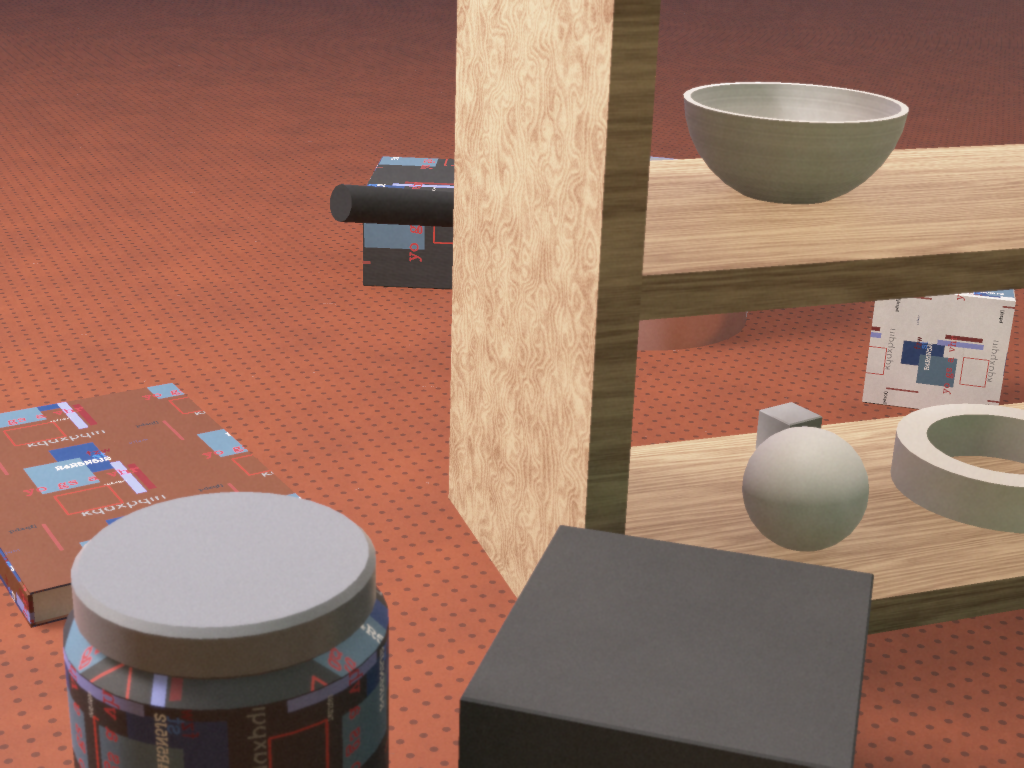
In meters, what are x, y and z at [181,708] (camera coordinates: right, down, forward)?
(-0.081, 0.080, 0.355)

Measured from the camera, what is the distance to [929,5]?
2.987m

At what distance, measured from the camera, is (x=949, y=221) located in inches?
24.33

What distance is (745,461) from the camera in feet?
2.475

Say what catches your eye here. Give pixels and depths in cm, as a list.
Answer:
- jar (228, 639): 35.3 cm
- bowl (792, 146): 60.3 cm

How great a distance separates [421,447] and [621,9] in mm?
362

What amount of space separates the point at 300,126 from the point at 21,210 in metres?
0.440

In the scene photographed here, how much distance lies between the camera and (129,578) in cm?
37.4

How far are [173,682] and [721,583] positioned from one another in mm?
216

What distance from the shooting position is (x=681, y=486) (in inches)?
28.47

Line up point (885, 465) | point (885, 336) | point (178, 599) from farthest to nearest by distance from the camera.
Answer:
point (885, 336), point (885, 465), point (178, 599)

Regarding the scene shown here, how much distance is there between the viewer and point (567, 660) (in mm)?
455

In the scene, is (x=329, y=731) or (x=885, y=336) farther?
(x=885, y=336)

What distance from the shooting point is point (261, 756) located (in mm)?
363

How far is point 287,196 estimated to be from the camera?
1.319m

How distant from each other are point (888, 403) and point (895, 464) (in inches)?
6.08

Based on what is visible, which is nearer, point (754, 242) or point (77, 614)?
point (77, 614)

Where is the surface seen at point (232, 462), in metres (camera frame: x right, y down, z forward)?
(-0.142, 0.040, 0.734)
